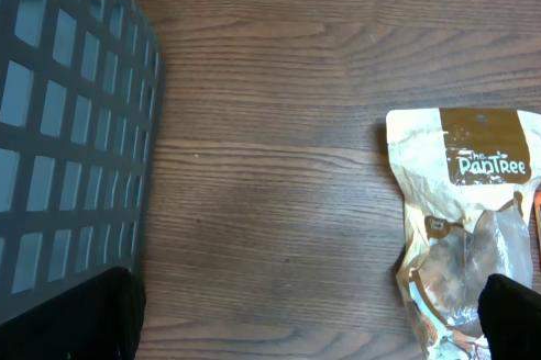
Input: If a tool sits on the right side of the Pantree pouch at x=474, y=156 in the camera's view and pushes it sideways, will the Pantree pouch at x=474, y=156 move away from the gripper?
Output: no
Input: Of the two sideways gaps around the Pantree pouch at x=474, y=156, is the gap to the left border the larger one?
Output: yes
